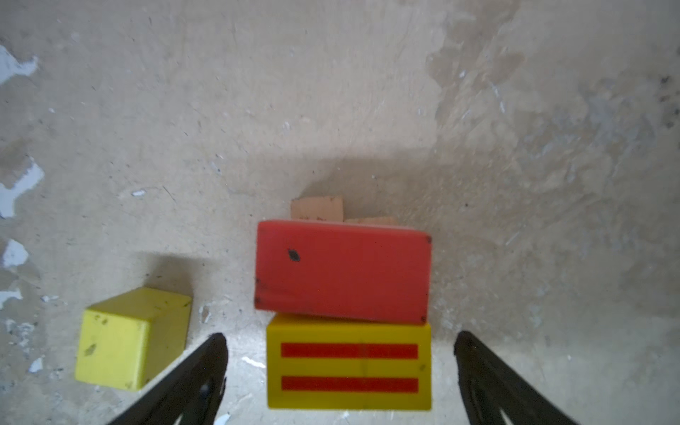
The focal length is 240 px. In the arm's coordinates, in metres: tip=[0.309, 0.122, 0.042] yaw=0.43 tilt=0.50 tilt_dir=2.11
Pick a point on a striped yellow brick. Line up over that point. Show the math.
Striped yellow brick: at (349, 365)
Where the gripper would land: (336, 348)
Error right in the picture ~ 0.004 m
Error up in the picture ~ 0.000 m
Picture right, in the arm's axes = (cos(yaw), sin(yaw)) = (cos(0.43), sin(0.43)) = (0.909, 0.417)
Picture up, in the arm's axes = (-sin(yaw), cos(yaw)) = (-0.417, 0.909)
Move = error right * picture right + error up * picture up = 0.004 * (0.909, 0.417) + 0.000 * (-0.417, 0.909) = (0.004, 0.002) m
Target = tip + move = (0.309, 0.122) + (0.004, 0.002) = (0.313, 0.124) m
Length of the move = sqrt(0.004**2 + 0.002**2) = 0.004 m
Lined up before moving (within 0.02 m)? 0.004 < 0.02, so yes
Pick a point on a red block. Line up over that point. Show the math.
Red block: at (342, 270)
Where the gripper would land: (336, 348)
Error right in the picture ~ 0.003 m
Error up in the picture ~ 0.032 m
Picture right, in the arm's axes = (cos(yaw), sin(yaw)) = (cos(0.43), sin(0.43)) = (0.909, 0.417)
Picture up, in the arm's axes = (-sin(yaw), cos(yaw)) = (-0.417, 0.909)
Move = error right * picture right + error up * picture up = 0.003 * (0.909, 0.417) + 0.032 * (-0.417, 0.909) = (-0.011, 0.030) m
Target = tip + move = (0.309, 0.122) + (-0.011, 0.030) = (0.298, 0.152) m
Length of the move = sqrt((-0.011)**2 + 0.030**2) = 0.032 m
Lined up before moving (within 0.02 m)? 0.032 >= 0.02, so no
